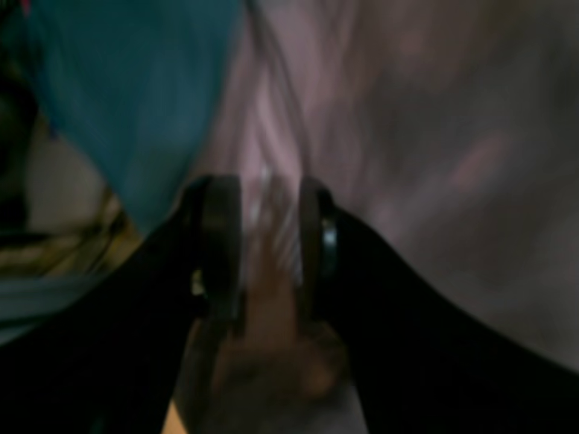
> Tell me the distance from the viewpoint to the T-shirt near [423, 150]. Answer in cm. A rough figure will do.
It's roughly 12 centimeters from the lens.
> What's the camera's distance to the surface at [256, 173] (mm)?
Approximately 162 millimeters.
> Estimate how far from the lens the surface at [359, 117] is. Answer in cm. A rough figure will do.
The depth is 13 centimeters.
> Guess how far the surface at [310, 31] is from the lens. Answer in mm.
It's 146 millimeters away.
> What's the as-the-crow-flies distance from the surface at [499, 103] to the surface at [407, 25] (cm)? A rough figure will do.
About 4 centimeters apart.
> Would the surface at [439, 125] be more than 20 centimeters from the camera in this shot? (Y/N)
N
